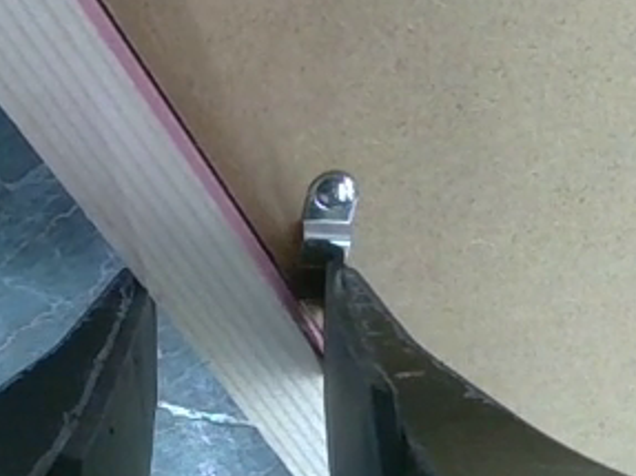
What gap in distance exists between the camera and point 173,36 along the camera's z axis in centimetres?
12.4

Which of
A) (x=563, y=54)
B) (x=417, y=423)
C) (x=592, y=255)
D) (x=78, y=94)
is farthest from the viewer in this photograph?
(x=592, y=255)

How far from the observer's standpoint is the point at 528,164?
149mm

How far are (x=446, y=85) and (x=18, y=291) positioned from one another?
7.5 centimetres

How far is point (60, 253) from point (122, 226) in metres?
0.03

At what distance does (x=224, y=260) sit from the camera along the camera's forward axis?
136mm

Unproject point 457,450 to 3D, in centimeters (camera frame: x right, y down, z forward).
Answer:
(1.1, 1.7, 8.1)

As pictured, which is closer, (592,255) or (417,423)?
(417,423)

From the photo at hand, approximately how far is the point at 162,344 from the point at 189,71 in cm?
5.7

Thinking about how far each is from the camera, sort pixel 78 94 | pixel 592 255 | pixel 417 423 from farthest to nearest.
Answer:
pixel 592 255 > pixel 78 94 > pixel 417 423

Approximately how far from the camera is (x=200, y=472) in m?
0.19

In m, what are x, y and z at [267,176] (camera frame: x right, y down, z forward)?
(-0.008, -0.009, 0.140)

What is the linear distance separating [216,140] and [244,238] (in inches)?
0.56

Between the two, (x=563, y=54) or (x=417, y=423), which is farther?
(x=563, y=54)

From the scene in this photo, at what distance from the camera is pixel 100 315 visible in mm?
119

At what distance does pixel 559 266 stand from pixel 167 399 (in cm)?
7.2

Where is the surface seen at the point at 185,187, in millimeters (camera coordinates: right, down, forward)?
(-18, -7, 128)

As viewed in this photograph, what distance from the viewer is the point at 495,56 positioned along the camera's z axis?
13.6cm

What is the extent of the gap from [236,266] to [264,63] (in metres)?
0.03

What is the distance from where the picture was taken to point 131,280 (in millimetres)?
134

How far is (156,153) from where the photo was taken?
124 mm

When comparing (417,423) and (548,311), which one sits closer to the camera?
(417,423)

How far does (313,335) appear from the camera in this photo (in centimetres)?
14.8
